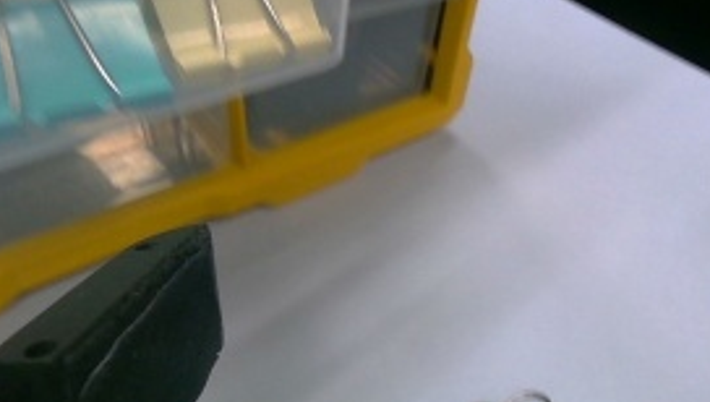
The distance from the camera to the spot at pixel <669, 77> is 429 millimetres.
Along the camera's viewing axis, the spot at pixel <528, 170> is 325 millimetres out.
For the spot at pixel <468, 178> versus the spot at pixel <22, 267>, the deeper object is the spot at pixel <468, 178>.
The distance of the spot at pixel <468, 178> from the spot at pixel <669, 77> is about 236 millimetres.
